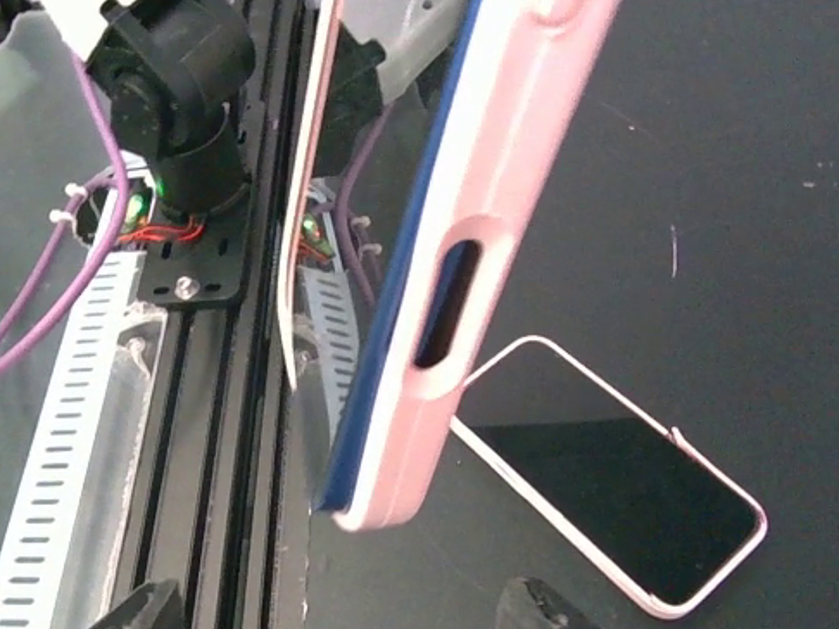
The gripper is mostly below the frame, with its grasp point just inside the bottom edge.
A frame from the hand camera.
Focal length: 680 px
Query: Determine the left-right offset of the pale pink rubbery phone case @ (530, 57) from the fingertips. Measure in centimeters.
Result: right by 1.7
